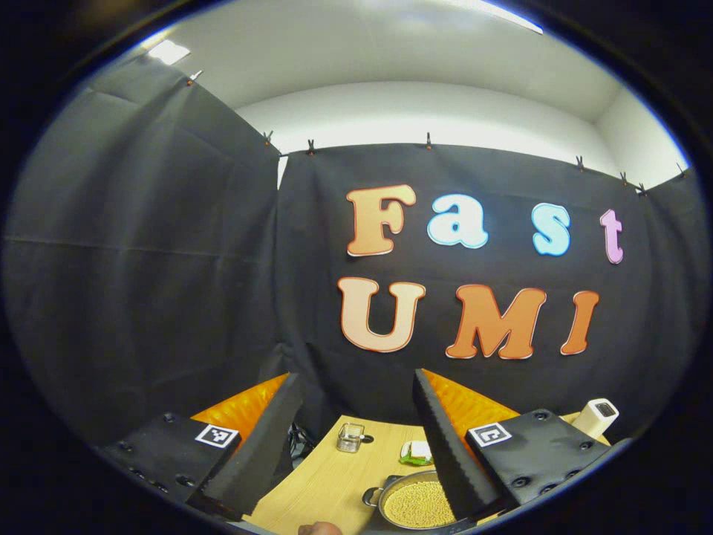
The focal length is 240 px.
How far from the camera would you say the spot at (367, 411) is?
A: 1644mm
B: 3232mm
C: 6354mm
D: 836mm
D
Who is nearer to the camera, the spot at (239, 405) or the spot at (521, 188)?
A: the spot at (521, 188)
B: the spot at (239, 405)
B
Less than 300mm between the lens and the spot at (378, 432)?
A: No
B: Yes
A
Guess how far the spot at (484, 151) is from the lens.
A: 782mm
B: 1124mm
C: 1615mm
A
how far is the spot at (484, 151) from the spot at (378, 432) in real life
A: 1325mm
B: 1877mm
A
